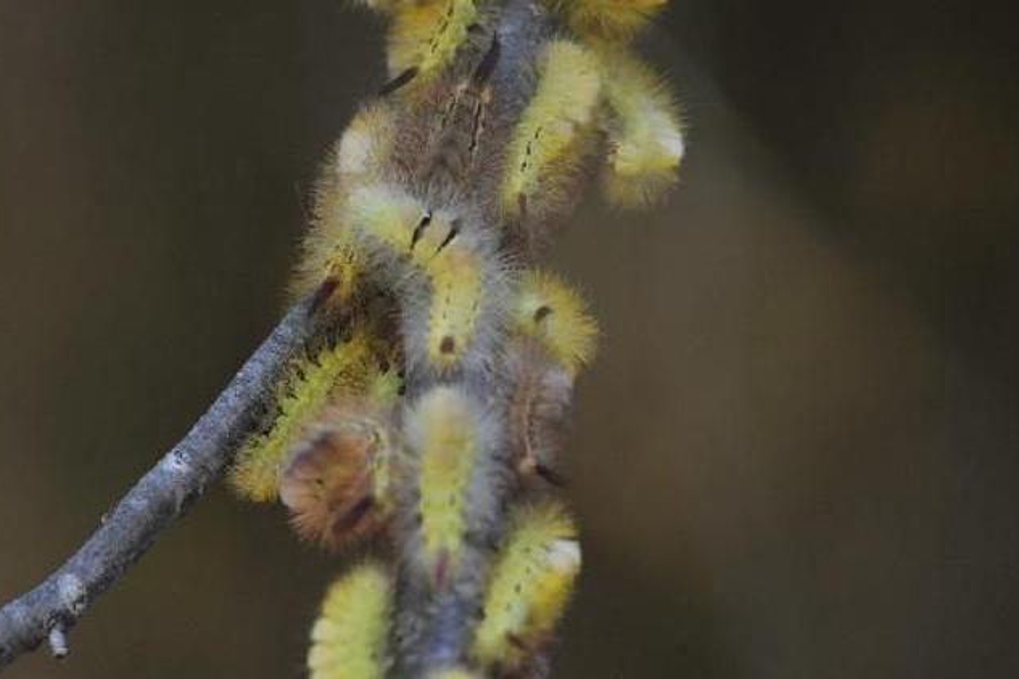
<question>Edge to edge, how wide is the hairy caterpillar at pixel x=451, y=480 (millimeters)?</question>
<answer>13 millimeters</answer>
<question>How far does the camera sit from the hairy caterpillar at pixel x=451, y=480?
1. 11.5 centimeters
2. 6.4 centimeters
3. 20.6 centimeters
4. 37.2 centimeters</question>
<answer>4.</answer>
